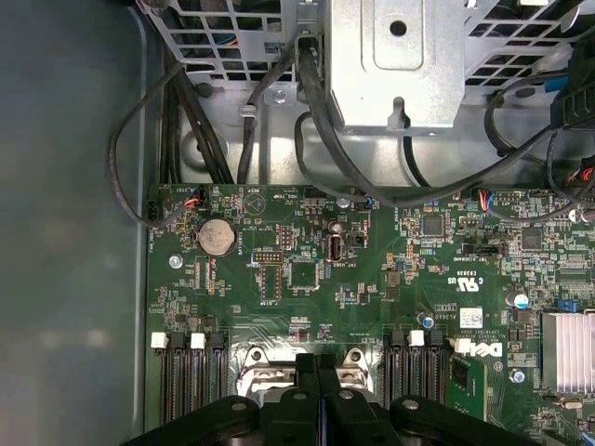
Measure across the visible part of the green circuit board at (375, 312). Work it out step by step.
True span ≈ 22.5 cm
Opposite edges: (147, 304), (540, 318)
Span in pixels = sqrt((540 - 147)^2 + (318 - 304)^2) = 393 px
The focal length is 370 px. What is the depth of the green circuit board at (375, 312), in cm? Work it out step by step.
Depth = focal length * true span / span in pixels = 370 * 22.5 / 393 = 21.2 cm
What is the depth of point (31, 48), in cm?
11.8
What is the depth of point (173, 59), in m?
0.199
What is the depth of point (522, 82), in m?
0.201
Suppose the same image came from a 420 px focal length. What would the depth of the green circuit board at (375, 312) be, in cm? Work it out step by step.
Depth = focal length * true span / span in pixels = 420 * 22.5 / 393 = 24.0 cm
